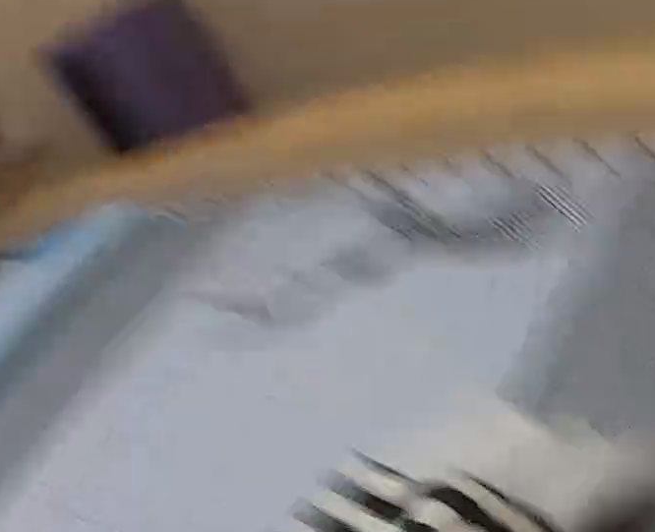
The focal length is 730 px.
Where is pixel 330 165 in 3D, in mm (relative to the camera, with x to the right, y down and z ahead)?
(2, -79, 578)

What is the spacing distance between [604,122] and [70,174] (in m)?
0.992

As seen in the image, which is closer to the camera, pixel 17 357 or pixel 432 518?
pixel 432 518

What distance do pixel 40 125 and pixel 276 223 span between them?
0.785 m

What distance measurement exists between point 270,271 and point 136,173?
38.6 centimetres

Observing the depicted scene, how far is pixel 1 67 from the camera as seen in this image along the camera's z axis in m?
1.122

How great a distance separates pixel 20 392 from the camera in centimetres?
58.9

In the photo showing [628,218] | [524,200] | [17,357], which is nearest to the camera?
[628,218]

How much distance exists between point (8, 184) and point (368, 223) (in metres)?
0.901

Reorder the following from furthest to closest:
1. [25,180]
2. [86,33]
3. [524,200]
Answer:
[25,180] > [86,33] > [524,200]

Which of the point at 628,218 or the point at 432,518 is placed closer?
the point at 432,518

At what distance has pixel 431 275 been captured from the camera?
0.399m

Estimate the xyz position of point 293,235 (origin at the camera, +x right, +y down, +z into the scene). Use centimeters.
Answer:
(-2.5, -2.3, 54.4)

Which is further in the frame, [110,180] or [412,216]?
[110,180]

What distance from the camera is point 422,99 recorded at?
0.526 m

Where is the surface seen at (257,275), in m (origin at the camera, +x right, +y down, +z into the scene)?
(-0.049, 0.006, 0.520)

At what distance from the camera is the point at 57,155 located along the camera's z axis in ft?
3.977

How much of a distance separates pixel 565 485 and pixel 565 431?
2.7 centimetres

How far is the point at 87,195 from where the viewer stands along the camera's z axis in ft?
3.054

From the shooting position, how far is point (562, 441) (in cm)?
25.5

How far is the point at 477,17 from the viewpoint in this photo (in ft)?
2.714

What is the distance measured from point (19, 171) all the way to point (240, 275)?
828 millimetres

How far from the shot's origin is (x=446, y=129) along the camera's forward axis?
0.495 meters
